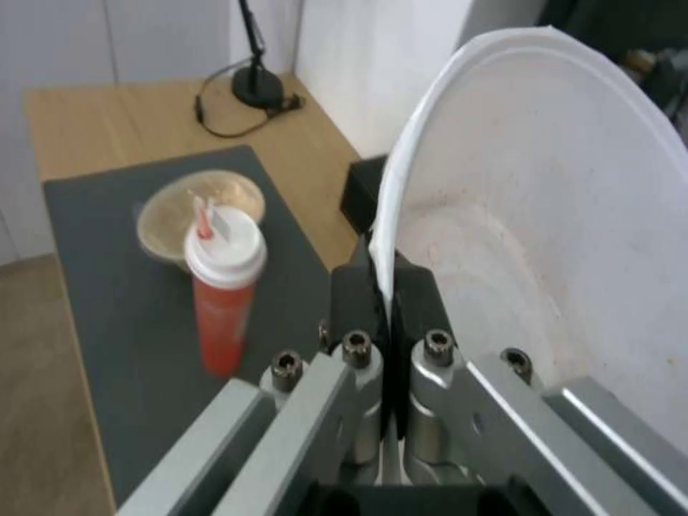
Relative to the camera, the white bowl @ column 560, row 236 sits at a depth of 19.7cm.
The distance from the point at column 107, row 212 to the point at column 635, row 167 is 71.4cm.
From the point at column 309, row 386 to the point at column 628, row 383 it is 19.6cm.
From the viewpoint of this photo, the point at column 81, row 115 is 72.0cm away.
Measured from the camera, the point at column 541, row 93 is 16.6cm away.
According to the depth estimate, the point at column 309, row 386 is 7.4cm from the camera.
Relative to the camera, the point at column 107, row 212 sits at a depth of 60.9cm.
